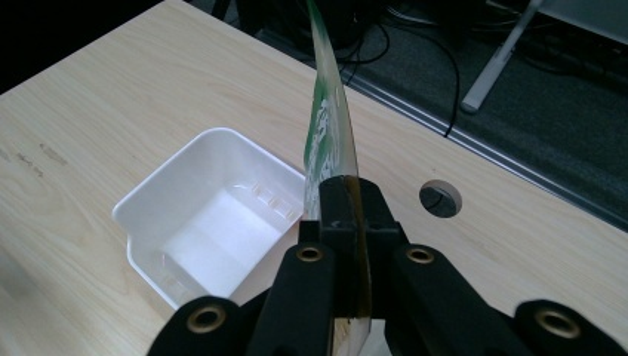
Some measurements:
Operator: Not the pixel distance, the real one: how far is the empty tub at pixel (214, 223) from the point at (45, 246)? Roughly is fine.
Robot: 17 cm
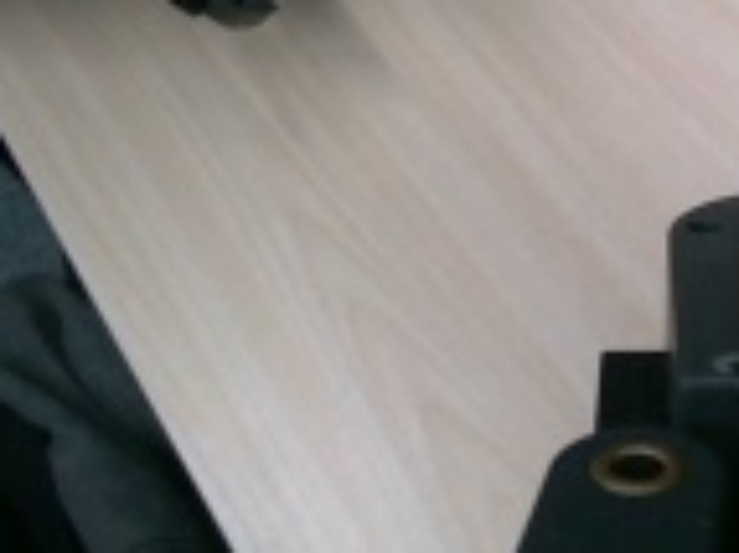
Operator: Not the pixel distance, the real one: how far is the point at (188, 441) from the point at (612, 7)? Roughly is fine.
Robot: 19 cm
